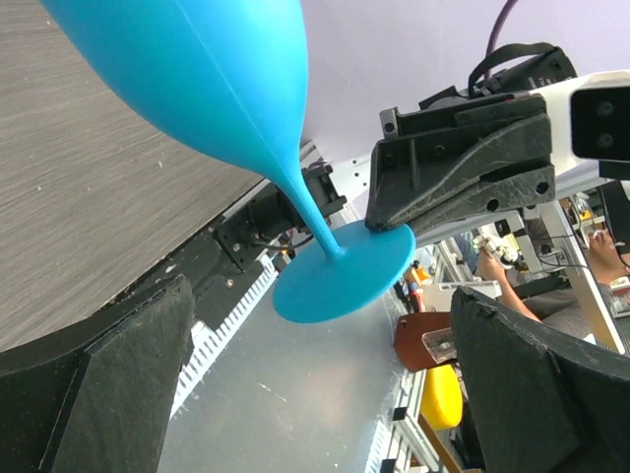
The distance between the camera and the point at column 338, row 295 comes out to 17.9 centimetres.
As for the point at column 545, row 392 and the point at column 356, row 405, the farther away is the point at column 356, row 405.
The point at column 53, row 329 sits 39.3 centimetres from the camera.
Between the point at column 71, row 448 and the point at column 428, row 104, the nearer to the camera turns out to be the point at column 71, row 448.
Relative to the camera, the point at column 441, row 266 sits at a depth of 131.1 centimetres.
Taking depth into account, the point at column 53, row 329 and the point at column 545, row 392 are 42.5 centimetres apart.
